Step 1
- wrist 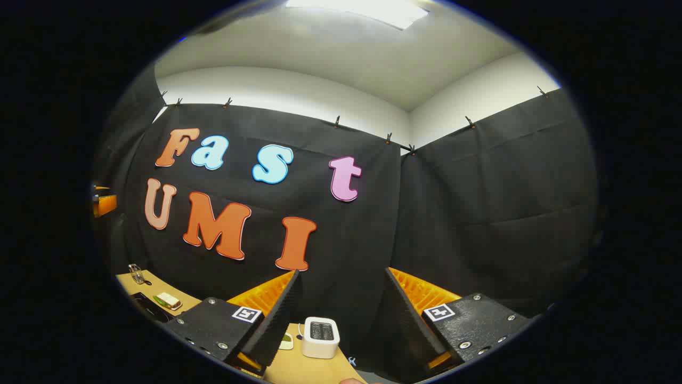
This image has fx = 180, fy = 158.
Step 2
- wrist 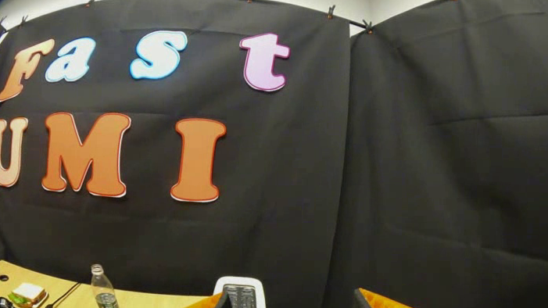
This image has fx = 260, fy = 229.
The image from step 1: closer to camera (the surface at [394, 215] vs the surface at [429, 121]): The surface at [394, 215]
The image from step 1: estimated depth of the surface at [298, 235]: 871 mm
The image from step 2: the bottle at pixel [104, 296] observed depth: 420 mm
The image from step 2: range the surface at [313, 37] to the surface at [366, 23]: 381 mm
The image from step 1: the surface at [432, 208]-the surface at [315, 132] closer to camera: The surface at [432, 208]
